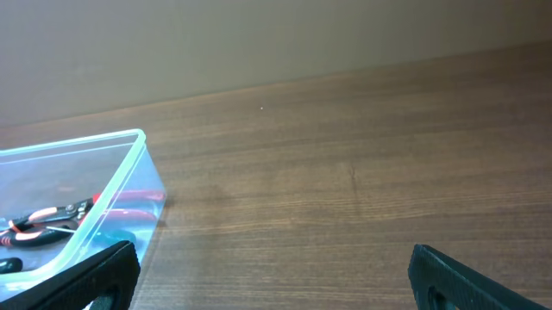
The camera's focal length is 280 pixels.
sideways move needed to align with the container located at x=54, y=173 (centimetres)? Left 29.0 centimetres.
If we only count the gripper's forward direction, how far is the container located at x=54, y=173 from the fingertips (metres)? 0.248 metres.
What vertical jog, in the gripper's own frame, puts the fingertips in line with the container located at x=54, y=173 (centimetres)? Down 10.4 centimetres.
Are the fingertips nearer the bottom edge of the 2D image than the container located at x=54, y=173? Yes.
